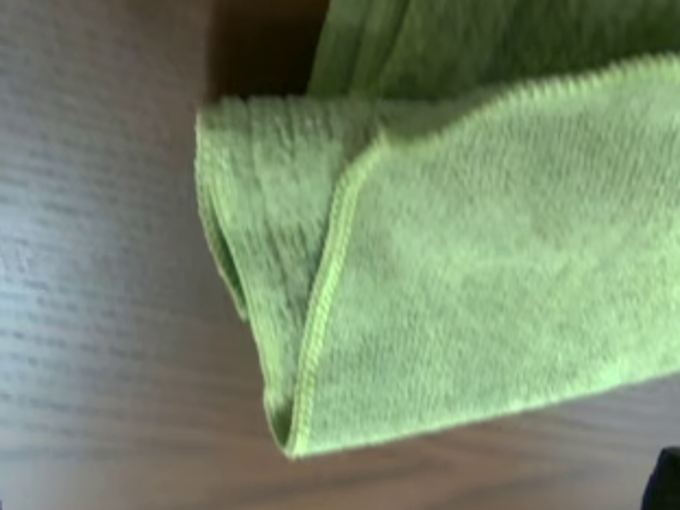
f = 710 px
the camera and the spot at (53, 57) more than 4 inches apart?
yes
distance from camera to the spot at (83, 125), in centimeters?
around 15.9 centimeters
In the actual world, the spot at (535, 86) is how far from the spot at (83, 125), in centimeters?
around 9.9 centimeters
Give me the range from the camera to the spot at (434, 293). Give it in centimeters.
around 16.9 centimeters
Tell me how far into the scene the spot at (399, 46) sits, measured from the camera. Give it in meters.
around 0.142 meters
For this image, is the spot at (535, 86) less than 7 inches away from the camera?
yes
